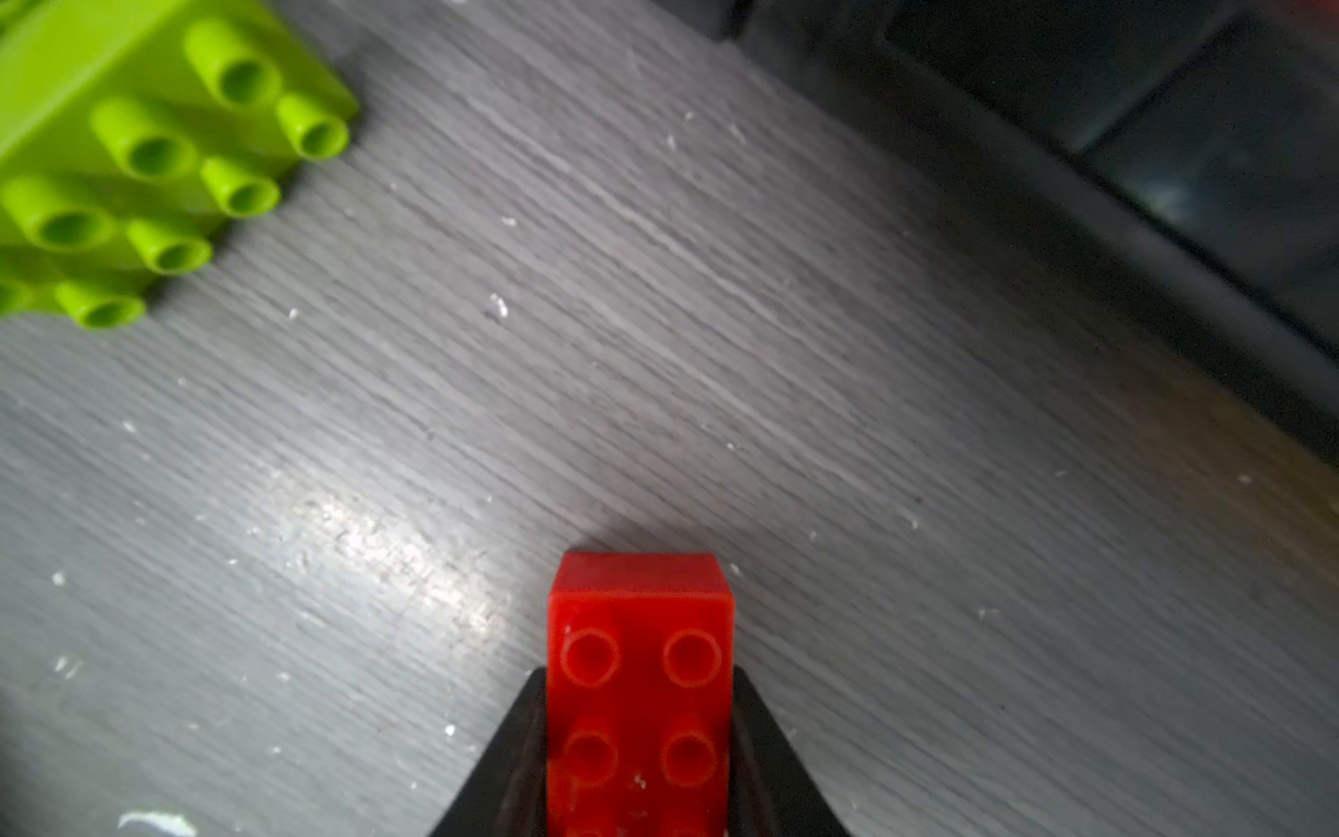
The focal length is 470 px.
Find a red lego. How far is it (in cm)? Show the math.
Location: (639, 612)
Endpoints: (546, 694), (730, 697)
Size in pixels = √((730 - 546)² + (697 - 694)²) = 184 px
Physical size ≈ 3.0 cm
Distance = focal length × physical size / size in pixels = 470 × 3.0 / 184 = 7.7 cm
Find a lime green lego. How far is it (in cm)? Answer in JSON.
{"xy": [164, 102], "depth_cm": 6.5}
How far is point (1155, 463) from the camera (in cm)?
9.4
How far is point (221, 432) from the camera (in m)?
0.092
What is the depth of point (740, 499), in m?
0.094
